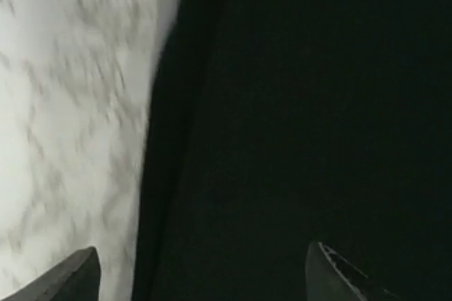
Is the black cloth seen at [416, 124] on the left or right of the gripper as seen in the photo?
right
Determine the axial distance between the fingertips and the black cloth seen at [416, 124]. Answer in centimetres. Round it. Leave out the unit.
11
